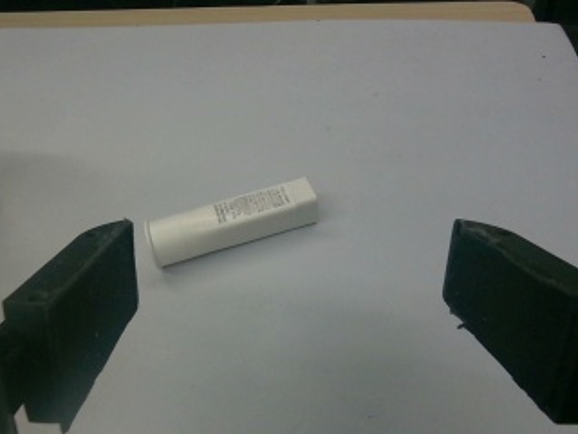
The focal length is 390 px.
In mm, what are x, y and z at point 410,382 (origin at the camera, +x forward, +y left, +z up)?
(160, -48, -66)

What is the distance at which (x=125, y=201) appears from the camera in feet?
0.776

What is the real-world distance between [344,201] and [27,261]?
0.184m

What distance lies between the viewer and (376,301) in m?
0.184

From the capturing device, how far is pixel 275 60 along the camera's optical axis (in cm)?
33.5

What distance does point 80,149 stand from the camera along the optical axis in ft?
0.904

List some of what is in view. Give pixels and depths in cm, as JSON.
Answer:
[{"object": "short white tube", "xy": [232, 219], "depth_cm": 19.3}]

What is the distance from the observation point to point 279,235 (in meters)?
0.212

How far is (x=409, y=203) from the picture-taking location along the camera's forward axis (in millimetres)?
221

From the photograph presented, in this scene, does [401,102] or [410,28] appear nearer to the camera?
[401,102]

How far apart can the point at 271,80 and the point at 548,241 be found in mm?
217

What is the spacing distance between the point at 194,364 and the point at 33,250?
126mm

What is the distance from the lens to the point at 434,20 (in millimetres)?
354

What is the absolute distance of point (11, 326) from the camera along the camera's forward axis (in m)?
0.059

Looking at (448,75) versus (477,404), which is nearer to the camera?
(477,404)

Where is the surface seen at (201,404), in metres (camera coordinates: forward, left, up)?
(0.158, 0.036, -0.077)

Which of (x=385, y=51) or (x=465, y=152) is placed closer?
(x=465, y=152)

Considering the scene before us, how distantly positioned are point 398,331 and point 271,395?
2.38 inches
